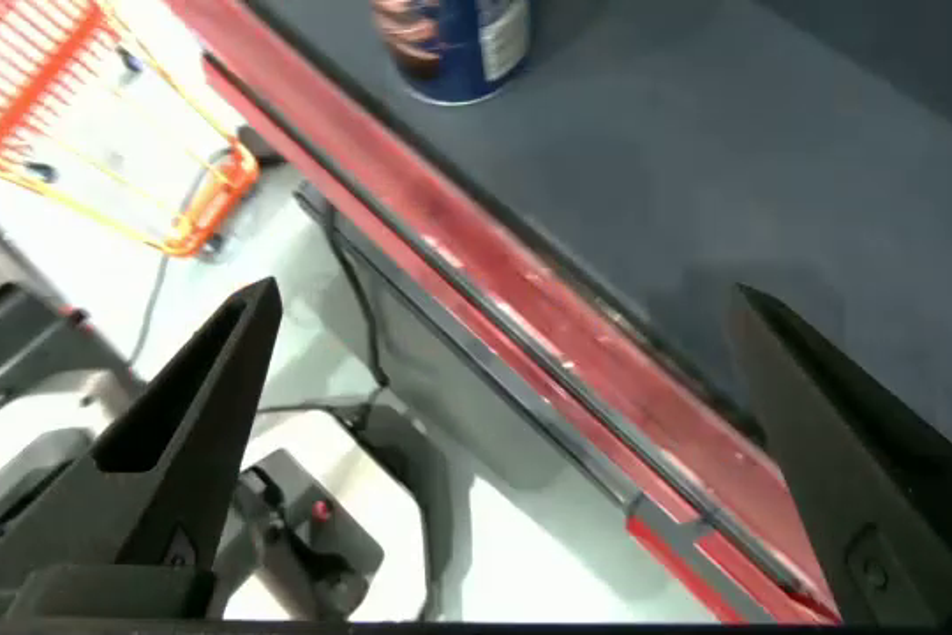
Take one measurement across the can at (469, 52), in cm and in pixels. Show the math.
Actual size ≈ 5.8 cm
Endpoints: (390, 52), (526, 52)
Apparent size = 526 − 390 = 136 px
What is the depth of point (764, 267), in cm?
22.9
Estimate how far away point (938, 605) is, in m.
0.07
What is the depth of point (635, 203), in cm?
24.3
